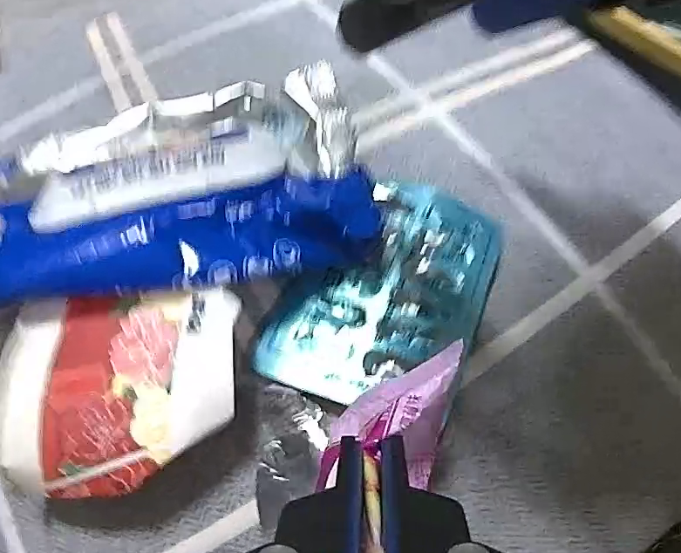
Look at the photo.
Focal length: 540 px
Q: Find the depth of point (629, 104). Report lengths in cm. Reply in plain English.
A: Roughly 26.5 centimetres.
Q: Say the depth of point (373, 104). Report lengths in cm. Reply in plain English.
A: 25.9 centimetres or so.
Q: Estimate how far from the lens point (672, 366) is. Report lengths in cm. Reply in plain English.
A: Point (672, 366) sits about 18.6 centimetres away.
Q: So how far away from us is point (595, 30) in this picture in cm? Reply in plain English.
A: Roughly 29.1 centimetres.
